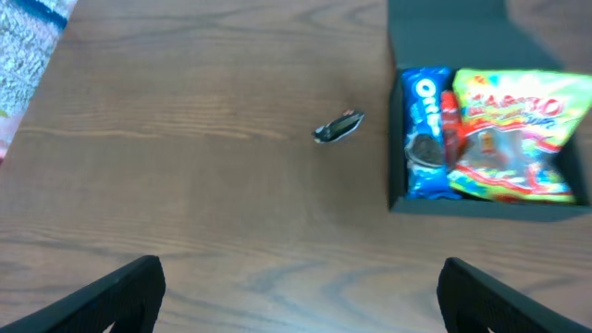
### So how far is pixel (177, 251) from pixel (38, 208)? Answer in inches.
10.3 inches.

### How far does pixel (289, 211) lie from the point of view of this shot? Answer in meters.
0.428 meters.

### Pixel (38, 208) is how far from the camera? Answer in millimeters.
483 millimeters.

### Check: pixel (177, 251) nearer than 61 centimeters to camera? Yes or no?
Yes.

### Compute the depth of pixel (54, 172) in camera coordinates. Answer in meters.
0.504 meters.

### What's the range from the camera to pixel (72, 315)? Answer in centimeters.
6.1 centimeters.

